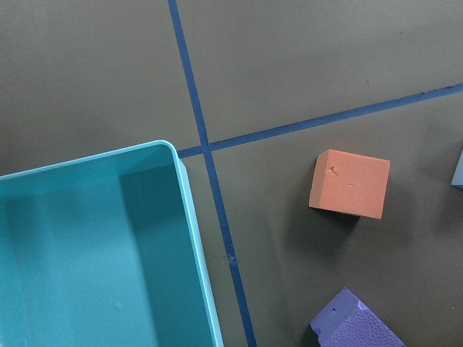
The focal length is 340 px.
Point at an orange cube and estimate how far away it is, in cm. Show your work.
Pixel: (349, 183)
Edges: (314, 176), (385, 189)
Span in the image = sqrt((385 - 314)^2 + (189 - 176)^2) = 72 px
Real span: about 7.3 cm
Distance from the camera = focal length * real span / span in the image = 340 * 7.3 / 72 = 34.5 cm
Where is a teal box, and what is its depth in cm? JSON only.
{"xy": [103, 269], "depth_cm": 39.3}
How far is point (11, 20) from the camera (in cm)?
41.2
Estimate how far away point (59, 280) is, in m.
0.393
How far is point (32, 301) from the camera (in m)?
0.393
